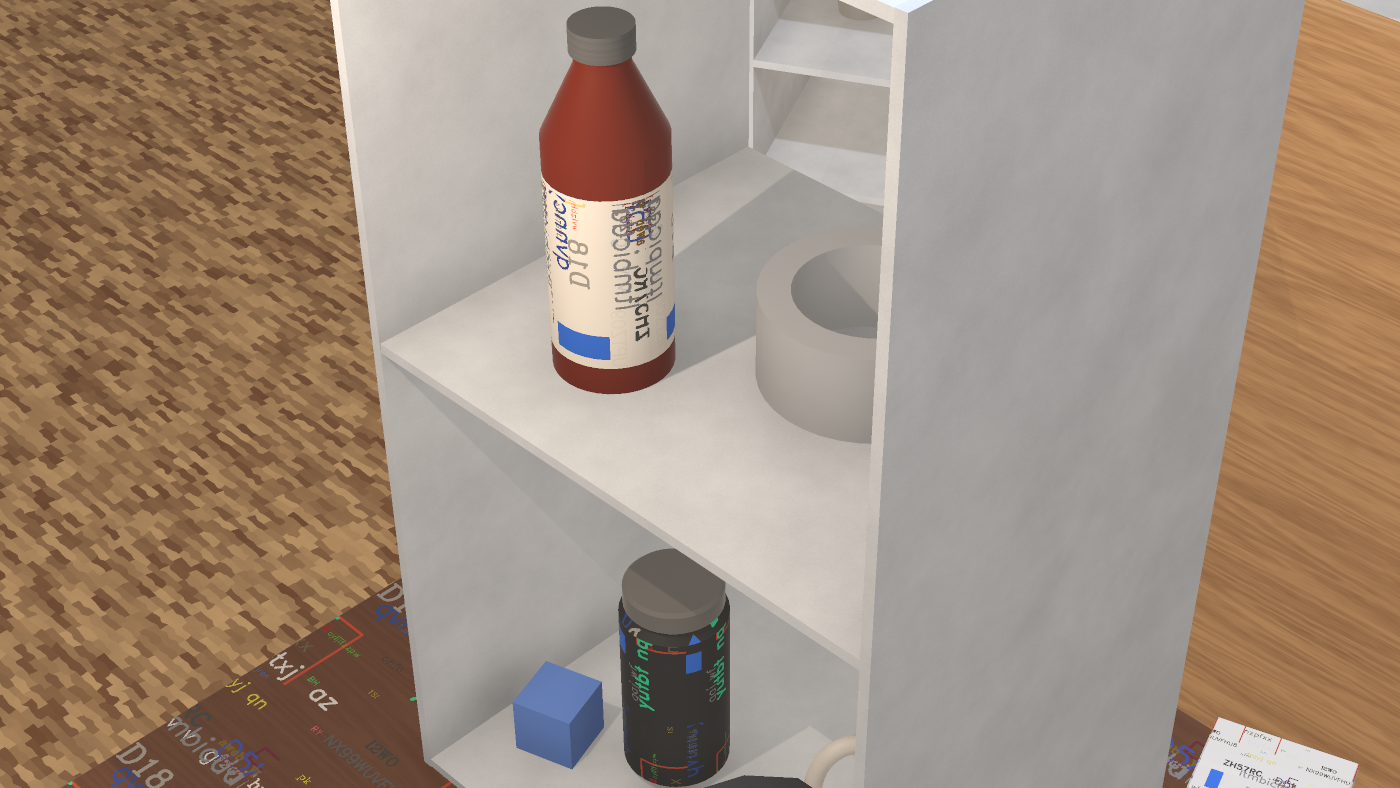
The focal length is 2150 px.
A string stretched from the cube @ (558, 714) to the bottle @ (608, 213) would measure 36.3 cm.
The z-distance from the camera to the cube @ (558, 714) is 120.5 cm.
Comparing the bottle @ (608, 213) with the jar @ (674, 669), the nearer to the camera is the bottle.
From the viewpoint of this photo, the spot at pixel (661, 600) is 113.6 cm away.
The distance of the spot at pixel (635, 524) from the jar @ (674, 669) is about 14.8 cm.
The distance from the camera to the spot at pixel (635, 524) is 127.5 cm.
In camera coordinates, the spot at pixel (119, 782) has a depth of 122.4 cm.
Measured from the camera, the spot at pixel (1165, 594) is 106.5 cm away.
